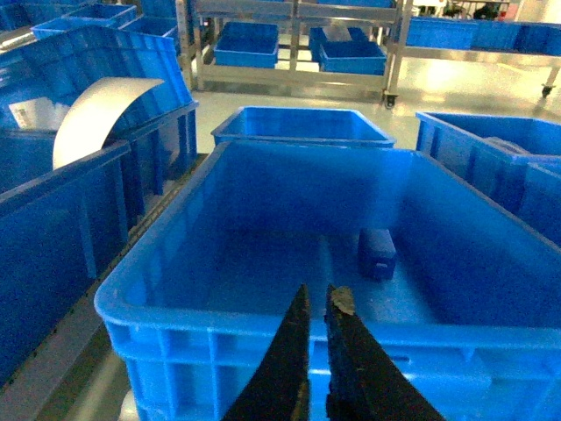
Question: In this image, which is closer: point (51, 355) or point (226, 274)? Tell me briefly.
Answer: From the camera's viewpoint, the closer of point (51, 355) and point (226, 274) is point (51, 355).

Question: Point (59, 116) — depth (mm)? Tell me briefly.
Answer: The camera is separated from point (59, 116) by 569 millimetres.

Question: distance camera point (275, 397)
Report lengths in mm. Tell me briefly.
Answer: The distance between the lens and point (275, 397) is 61 millimetres.

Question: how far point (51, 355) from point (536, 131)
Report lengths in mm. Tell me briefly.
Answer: As the crow flies, point (51, 355) to point (536, 131) is 1156 millimetres.

